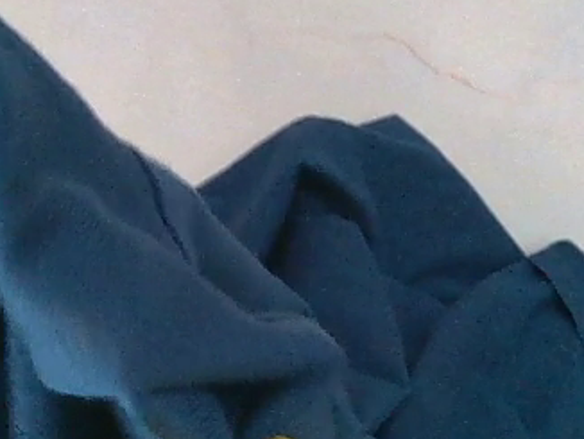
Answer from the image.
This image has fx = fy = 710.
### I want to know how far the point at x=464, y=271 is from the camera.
about 35.9 cm

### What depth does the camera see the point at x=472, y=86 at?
about 42.7 cm

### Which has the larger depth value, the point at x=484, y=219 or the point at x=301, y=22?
the point at x=301, y=22

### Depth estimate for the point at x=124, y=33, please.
about 45.1 cm

